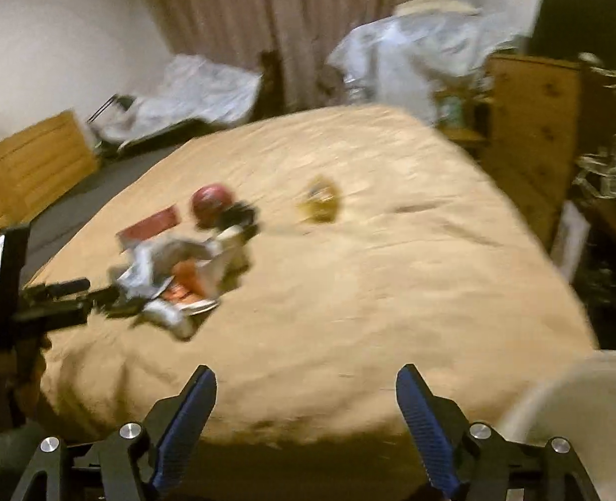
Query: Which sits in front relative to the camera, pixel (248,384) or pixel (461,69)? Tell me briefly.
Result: From the camera's viewpoint, the closer of pixel (248,384) and pixel (461,69) is pixel (248,384).
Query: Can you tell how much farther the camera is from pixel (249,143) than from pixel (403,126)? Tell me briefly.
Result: The difference in camera distance, pixel (249,143) minus pixel (403,126), is 18.9 centimetres.
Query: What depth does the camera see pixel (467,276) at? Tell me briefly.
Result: Seen from the camera, pixel (467,276) lies at a depth of 29.1 centimetres.
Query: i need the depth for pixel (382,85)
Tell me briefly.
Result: The estimated depth of pixel (382,85) from the camera is 168.7 centimetres.
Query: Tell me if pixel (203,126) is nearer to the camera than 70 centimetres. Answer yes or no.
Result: no
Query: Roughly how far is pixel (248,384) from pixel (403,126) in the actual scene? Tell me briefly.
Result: Measured in 3D, the distance from pixel (248,384) to pixel (403,126) is 85.7 centimetres.
